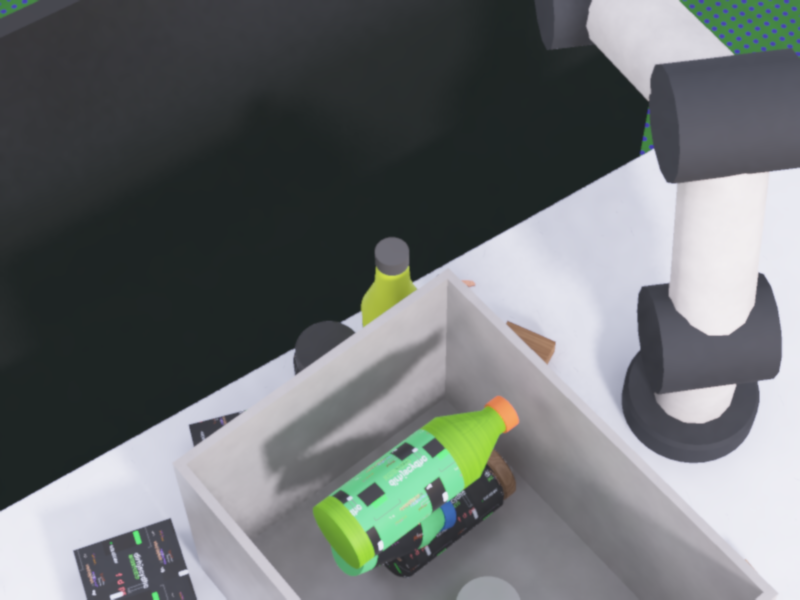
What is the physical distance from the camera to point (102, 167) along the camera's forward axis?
65.07 inches

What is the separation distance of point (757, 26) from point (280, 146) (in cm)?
127.9

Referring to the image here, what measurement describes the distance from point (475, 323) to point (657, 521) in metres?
0.235

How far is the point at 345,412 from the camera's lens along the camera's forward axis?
5.022 ft

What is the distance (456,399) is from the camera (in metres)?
1.641

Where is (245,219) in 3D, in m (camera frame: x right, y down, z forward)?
(-0.171, -0.089, 1.863)

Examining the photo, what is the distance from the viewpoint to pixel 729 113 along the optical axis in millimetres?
1332

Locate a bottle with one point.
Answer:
[411, 481]

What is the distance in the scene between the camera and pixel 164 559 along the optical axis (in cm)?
154.3

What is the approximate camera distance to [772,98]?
1.335m

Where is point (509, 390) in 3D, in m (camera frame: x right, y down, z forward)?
(0.099, 0.082, 1.515)

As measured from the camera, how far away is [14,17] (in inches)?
57.32

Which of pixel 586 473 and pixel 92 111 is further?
pixel 92 111

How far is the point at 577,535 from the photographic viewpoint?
5.201ft

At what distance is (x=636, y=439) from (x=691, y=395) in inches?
3.81

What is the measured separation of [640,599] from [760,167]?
0.430 meters

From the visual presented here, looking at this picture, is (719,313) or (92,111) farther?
(92,111)
